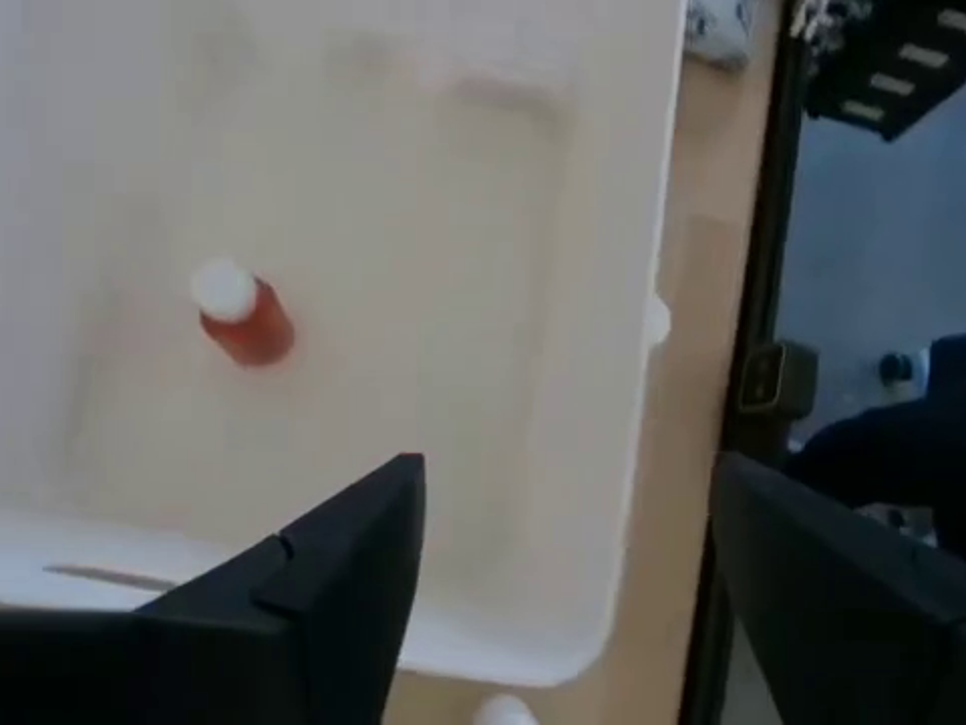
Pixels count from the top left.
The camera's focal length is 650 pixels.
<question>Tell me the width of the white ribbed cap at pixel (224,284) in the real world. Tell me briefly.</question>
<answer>About 3.2 centimeters, judging by the image.</answer>
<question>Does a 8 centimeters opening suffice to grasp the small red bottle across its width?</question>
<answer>yes</answer>
